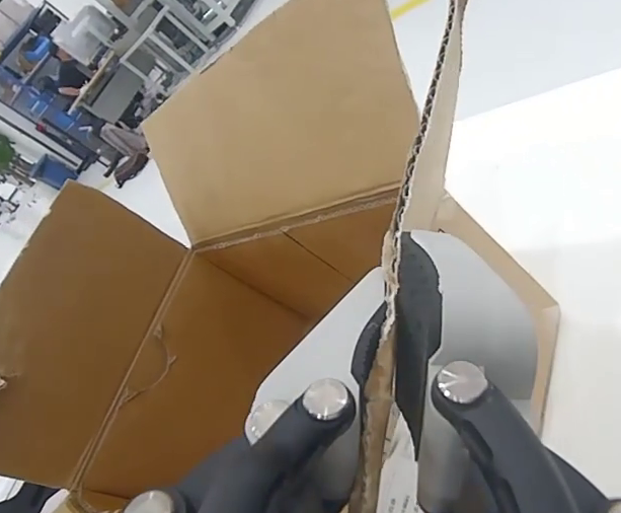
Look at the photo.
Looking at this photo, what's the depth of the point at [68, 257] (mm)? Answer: 427 mm
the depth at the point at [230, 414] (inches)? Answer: 18 in
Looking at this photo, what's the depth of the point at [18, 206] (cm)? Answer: 666 cm
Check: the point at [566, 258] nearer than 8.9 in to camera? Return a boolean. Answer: false
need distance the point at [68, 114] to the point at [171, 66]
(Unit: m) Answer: 1.22 m
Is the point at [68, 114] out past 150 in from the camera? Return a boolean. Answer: true
